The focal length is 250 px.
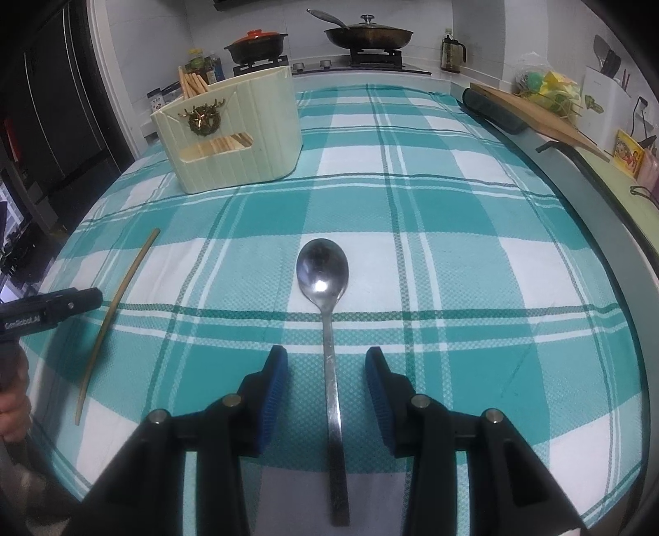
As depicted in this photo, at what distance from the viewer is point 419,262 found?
0.18 metres

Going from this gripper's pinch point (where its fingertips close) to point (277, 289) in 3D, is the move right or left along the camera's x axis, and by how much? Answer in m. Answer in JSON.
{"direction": "left", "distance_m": 0.035}

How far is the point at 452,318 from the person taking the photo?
0.15 meters

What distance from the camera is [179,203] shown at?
0.28 meters

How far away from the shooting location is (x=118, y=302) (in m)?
0.19

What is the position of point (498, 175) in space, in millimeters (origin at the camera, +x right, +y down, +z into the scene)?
(226, -144, 250)

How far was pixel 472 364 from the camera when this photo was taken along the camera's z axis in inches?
5.13

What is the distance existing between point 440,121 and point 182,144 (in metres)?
0.44

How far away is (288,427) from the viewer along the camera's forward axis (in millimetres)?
123

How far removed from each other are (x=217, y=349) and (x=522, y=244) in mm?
269

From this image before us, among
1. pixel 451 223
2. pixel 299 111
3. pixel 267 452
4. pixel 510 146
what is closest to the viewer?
pixel 267 452

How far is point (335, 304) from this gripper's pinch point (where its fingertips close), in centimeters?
4.5

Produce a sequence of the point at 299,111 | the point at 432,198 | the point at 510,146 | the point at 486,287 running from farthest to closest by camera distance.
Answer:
the point at 299,111
the point at 510,146
the point at 432,198
the point at 486,287

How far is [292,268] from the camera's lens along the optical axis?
0.622 feet

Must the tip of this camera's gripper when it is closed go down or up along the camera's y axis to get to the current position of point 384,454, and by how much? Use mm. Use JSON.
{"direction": "down", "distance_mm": 52}

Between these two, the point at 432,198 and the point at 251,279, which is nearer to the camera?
the point at 251,279

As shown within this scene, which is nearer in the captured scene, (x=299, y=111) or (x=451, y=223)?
(x=451, y=223)

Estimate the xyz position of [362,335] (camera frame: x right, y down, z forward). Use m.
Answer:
(0.023, 0.031, 0.152)

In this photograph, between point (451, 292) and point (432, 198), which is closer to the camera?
point (451, 292)

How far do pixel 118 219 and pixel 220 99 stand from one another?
25.7 centimetres

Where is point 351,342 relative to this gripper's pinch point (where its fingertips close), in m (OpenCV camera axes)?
(0.015, -0.002, 0.021)

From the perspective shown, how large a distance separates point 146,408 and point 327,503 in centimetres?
13.4

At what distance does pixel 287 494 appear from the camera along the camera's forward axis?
0.323ft

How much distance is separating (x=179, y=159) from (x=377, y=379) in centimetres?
30.6

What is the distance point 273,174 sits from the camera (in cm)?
26.5

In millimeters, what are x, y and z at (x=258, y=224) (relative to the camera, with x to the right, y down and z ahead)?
(-62, -57, 226)

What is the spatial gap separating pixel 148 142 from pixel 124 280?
32.14 inches
